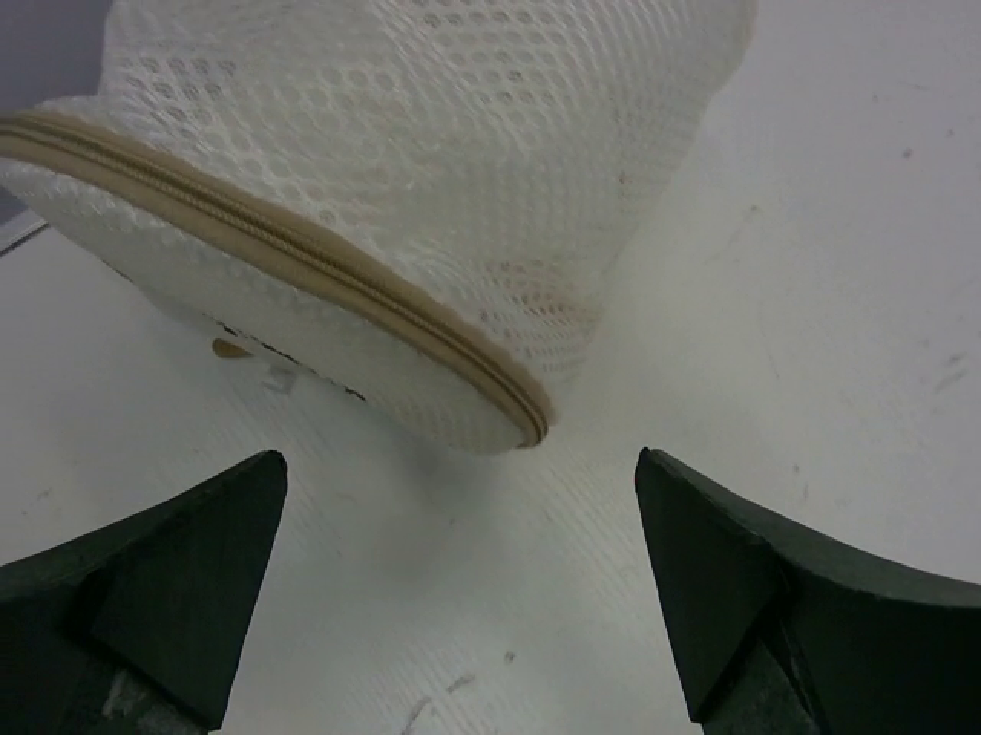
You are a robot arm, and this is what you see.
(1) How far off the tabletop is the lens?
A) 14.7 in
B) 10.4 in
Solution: B
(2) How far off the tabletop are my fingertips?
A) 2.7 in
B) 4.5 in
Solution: B
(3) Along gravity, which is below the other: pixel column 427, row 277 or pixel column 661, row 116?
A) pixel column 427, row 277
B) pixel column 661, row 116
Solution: B
